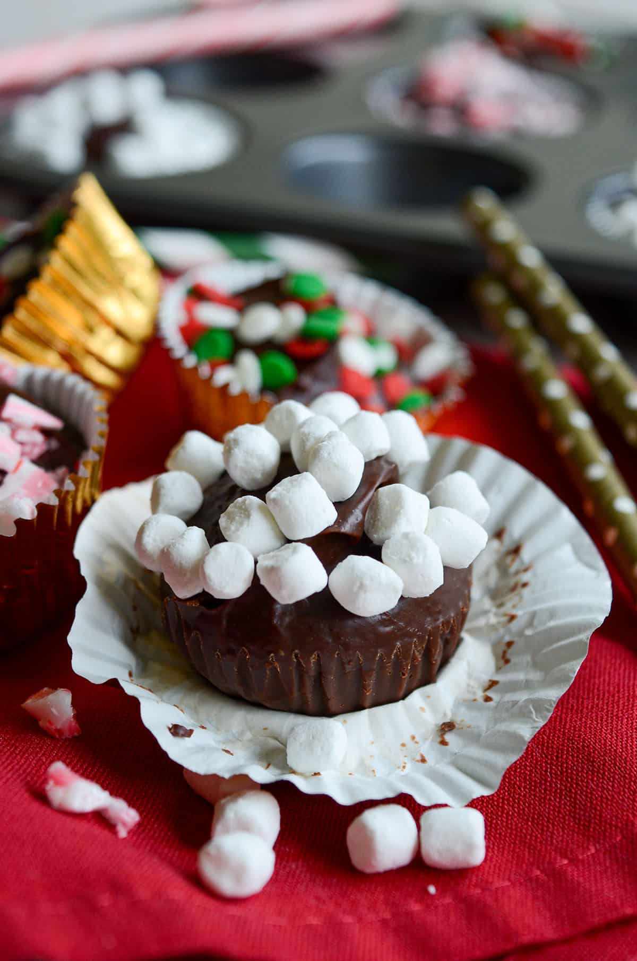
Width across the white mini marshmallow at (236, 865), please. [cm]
It measures about 1.2 centimetres.
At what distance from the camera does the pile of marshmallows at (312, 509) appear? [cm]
Roughly 24.6 centimetres from the viewpoint.
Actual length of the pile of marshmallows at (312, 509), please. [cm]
Somewhere around 5.6 centimetres.
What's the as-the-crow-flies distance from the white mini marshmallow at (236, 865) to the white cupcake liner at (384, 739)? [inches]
approx 1.4 inches
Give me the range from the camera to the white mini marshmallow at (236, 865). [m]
About 0.232 metres.
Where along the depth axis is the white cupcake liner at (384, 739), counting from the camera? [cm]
It's about 25.4 centimetres away.
